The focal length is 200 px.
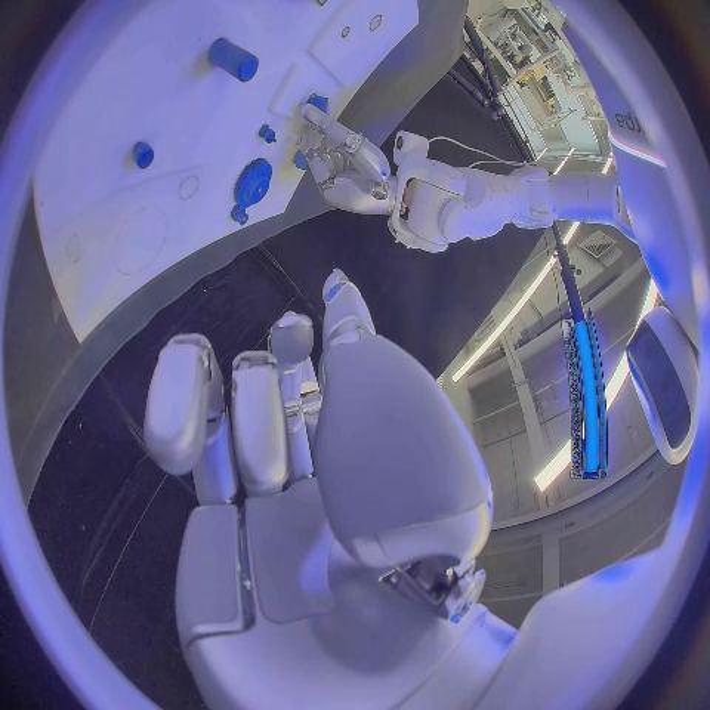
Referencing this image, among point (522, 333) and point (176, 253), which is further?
point (522, 333)

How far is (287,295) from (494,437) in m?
2.883

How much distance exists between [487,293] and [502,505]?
2273mm

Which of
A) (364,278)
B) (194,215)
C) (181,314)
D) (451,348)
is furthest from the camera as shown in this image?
(451,348)

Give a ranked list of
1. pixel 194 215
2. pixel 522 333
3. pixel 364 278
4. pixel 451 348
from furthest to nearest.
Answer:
pixel 522 333 → pixel 451 348 → pixel 364 278 → pixel 194 215

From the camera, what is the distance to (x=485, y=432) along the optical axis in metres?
2.303

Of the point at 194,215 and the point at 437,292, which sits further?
the point at 437,292

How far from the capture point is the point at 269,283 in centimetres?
76.3

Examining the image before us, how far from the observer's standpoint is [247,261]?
2.314ft

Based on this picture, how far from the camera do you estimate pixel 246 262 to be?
703 mm

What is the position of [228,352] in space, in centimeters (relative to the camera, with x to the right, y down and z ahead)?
(-45.9, -0.5, 68.0)

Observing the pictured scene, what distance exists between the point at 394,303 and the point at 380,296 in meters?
0.090

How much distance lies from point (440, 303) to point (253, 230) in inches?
42.91

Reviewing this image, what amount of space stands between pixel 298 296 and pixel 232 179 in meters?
0.667

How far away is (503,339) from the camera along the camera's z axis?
2.288 m

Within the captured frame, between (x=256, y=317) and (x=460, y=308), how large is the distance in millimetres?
1160

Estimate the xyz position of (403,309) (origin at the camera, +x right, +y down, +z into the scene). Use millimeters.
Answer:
(316, -208, 1124)

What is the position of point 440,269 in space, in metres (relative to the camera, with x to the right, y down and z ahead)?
(0.529, -0.393, 1.046)

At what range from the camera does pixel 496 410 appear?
2256 millimetres

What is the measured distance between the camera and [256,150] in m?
0.176

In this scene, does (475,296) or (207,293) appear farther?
(475,296)

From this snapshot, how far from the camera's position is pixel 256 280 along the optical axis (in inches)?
28.78

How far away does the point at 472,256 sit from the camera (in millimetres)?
1024
